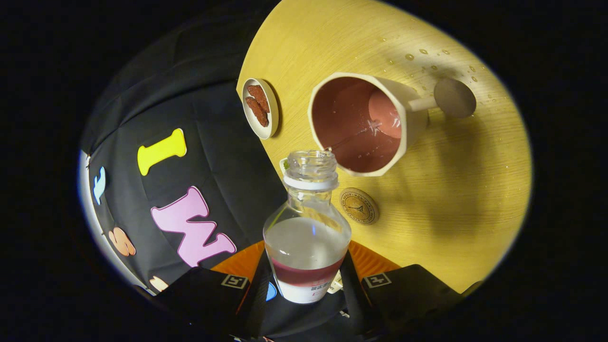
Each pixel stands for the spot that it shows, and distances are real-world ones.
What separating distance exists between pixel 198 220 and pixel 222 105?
62.4 centimetres

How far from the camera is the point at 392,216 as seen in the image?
0.764ft

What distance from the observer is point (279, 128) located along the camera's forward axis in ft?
1.275

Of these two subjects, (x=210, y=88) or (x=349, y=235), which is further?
(x=210, y=88)

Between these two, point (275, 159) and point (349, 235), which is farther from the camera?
point (275, 159)

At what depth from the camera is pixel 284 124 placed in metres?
0.360

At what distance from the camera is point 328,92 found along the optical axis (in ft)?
0.318

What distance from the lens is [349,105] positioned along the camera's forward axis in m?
0.131

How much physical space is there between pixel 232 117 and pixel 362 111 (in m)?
0.685

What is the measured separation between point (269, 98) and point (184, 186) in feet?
1.741

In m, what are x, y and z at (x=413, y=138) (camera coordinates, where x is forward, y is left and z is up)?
(0.074, -0.062, 0.026)

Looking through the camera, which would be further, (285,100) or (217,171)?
(217,171)

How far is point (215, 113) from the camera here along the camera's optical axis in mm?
597

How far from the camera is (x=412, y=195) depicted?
0.183 metres

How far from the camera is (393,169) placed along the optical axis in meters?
0.190

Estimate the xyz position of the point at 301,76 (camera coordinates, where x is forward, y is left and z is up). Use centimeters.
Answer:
(22.8, 1.2, 21.1)

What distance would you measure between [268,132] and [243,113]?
0.375 metres
